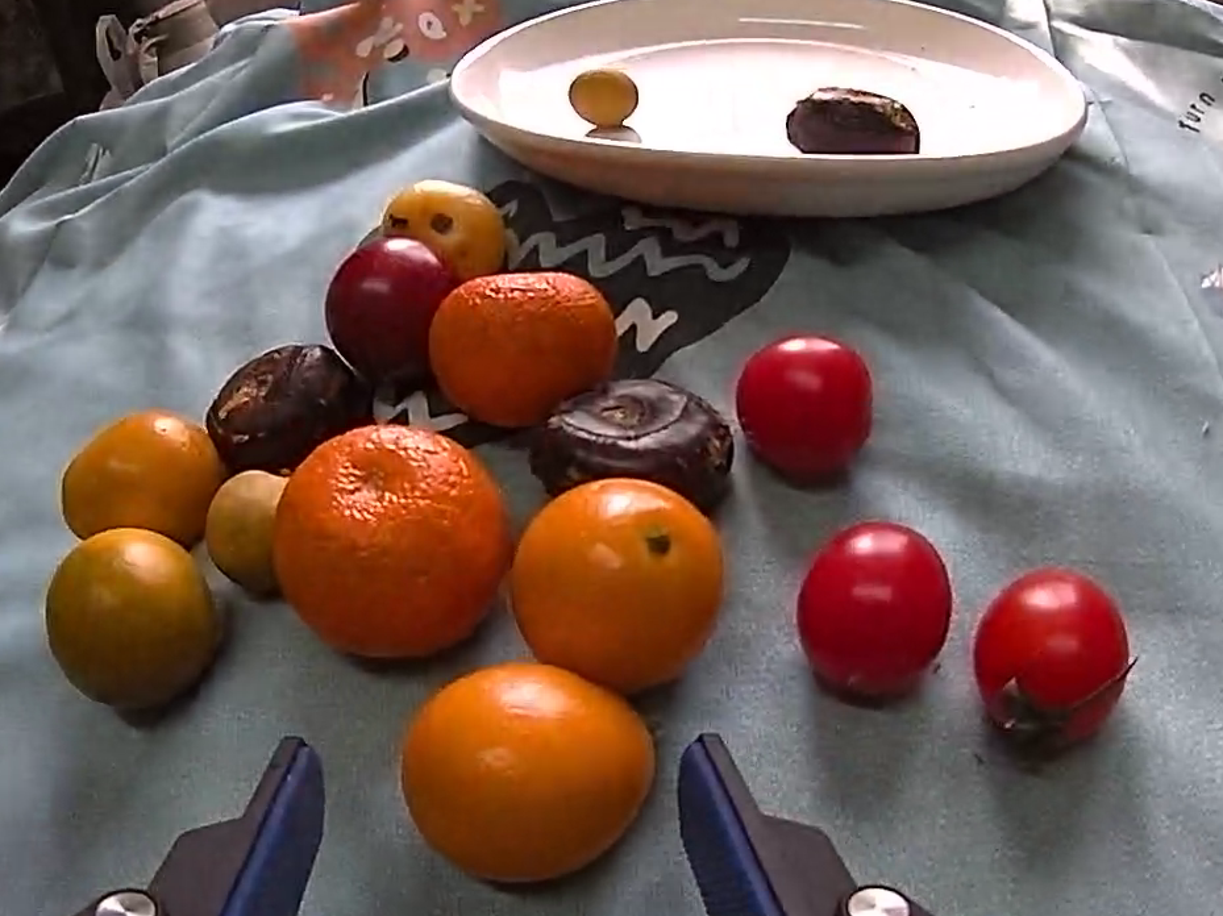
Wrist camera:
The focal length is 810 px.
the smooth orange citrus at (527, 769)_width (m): 0.037
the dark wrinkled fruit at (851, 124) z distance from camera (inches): 8.7
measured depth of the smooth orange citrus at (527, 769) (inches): 4.5
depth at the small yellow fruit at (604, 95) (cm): 27.5
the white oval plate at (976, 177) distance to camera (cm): 18.7
